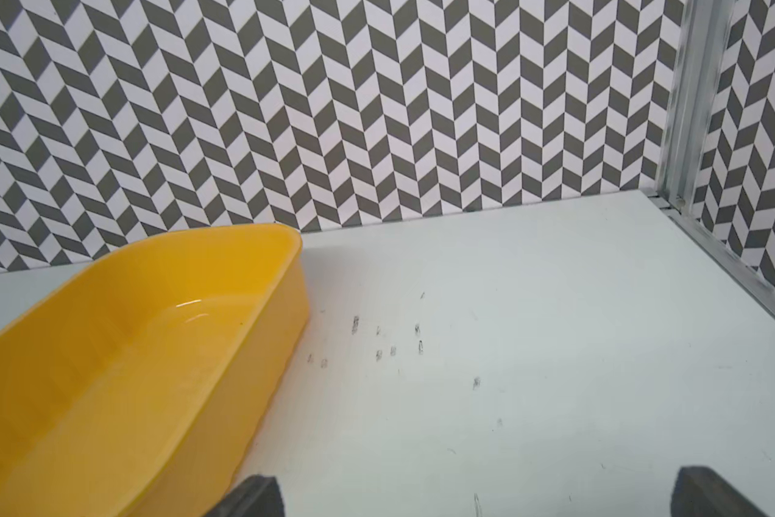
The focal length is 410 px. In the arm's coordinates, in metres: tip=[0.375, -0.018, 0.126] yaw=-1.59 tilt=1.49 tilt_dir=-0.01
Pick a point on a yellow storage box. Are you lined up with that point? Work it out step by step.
Yellow storage box: at (36, 474)
Where the gripper would land if lowered straight down: below the image
Error right in the image ≈ -0.243 m
Error up in the image ≈ 0.078 m
Image right, in the arm's axes = (cos(yaw), sin(yaw)) = (cos(-1.59), sin(-1.59)) = (-0.019, -1.000)
Image up, in the arm's axes = (-sin(yaw), cos(yaw)) = (1.000, -0.019)
Move = error right * image right + error up * image up = -0.243 * (-0.019, -1.000) + 0.078 * (1.000, -0.019) = (0.083, 0.242) m
Target = tip + move = (0.375, -0.018) + (0.083, 0.242) = (0.458, 0.224) m
Distance to move = sqrt(0.083^2 + 0.242^2) = 0.256 m
Lined up (within 0.02 m)? 0.256 >= 0.02, so no
